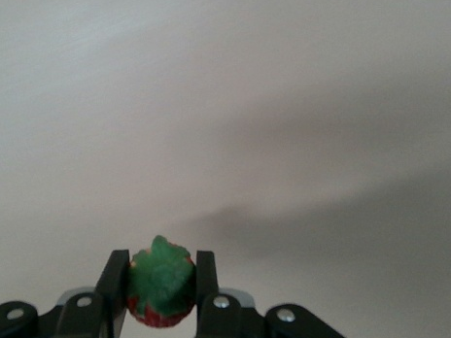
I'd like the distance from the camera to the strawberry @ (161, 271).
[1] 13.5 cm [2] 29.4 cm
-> [1] 13.5 cm
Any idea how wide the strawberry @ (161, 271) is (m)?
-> 0.024 m
